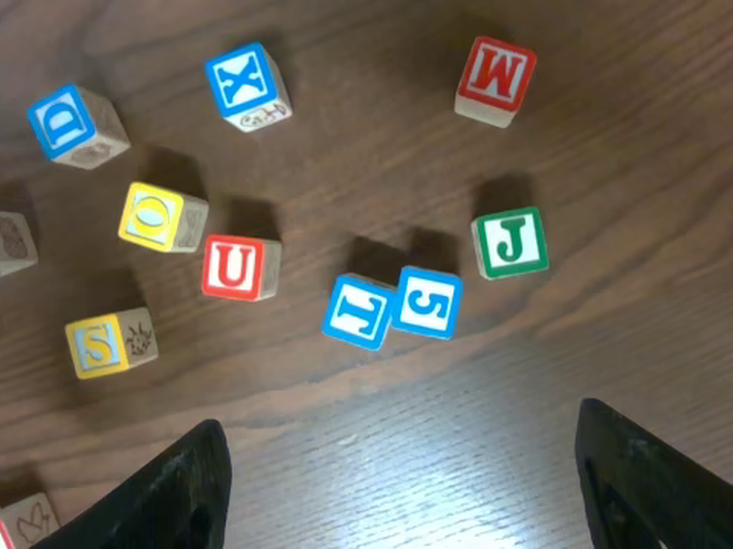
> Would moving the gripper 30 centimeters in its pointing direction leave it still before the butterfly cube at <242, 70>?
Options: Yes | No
No
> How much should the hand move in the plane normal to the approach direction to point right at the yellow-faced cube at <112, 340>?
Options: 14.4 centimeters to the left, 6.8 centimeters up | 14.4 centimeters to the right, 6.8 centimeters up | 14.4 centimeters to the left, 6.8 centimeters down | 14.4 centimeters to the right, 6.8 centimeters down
14.4 centimeters to the left, 6.8 centimeters down
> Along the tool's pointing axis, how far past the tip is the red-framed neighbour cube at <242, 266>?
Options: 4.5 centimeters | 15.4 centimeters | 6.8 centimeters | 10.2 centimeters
15.4 centimeters
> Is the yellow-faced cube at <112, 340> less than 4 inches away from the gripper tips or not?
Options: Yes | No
No
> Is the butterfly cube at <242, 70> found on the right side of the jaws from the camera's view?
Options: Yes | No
No
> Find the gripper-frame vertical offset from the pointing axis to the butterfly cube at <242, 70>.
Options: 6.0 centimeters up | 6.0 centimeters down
6.0 centimeters up
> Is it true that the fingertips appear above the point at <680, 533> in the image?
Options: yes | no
yes
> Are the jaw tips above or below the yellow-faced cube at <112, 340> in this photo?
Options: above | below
below
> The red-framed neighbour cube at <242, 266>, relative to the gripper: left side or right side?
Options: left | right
left
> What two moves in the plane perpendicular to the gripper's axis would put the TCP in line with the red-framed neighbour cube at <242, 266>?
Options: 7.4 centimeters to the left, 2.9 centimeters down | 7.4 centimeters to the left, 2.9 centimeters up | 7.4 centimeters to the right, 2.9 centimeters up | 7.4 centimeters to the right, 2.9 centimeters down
7.4 centimeters to the left, 2.9 centimeters down
